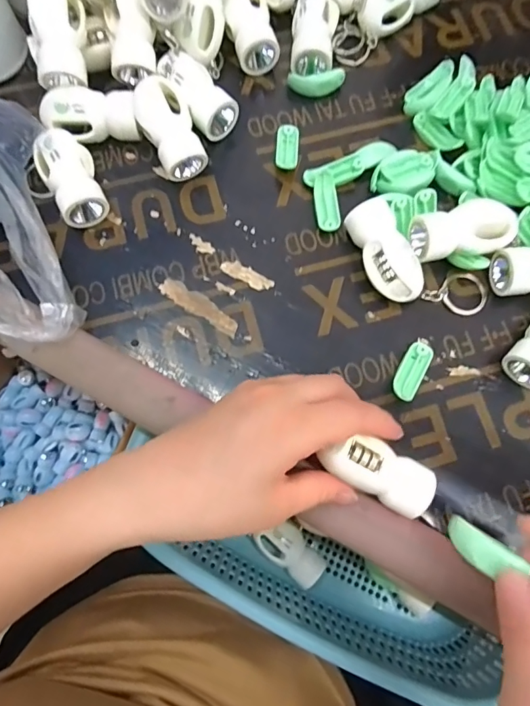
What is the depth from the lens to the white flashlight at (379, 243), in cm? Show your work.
Opposite edges: (359, 204), (411, 301)
Real size parallel to the image plane ≈ 7.2 cm
Size in pixels = sqrt((411 - 359)^2 + (301 - 204)^2) = 110 px
Focal length ≈ 450 px
Depth = focal length * real size / size in pixels = 450 * 7.2 / 110 = 29.5 cm
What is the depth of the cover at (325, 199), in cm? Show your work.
Opposite edges: (321, 175), (330, 233)
Real size parallel to the image plane ≈ 4.1 cm
Size in pixels = sqrt((330 - 321)^2 + (233 - 175)^2) = 59 px
Depth = focal length * real size / size in pixels = 450 * 4.1 / 59 = 31.3 cm
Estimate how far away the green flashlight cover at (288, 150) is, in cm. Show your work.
Opposite edges: (288, 124), (285, 171)
Real size parallel to the image plane ≈ 3.4 cm
Size in pixels = sqrt((288 - 285)^2 + (171 - 124)^2) = 47 px
Depth = focal length * real size / size in pixels = 450 * 3.4 / 47 = 32.6 cm
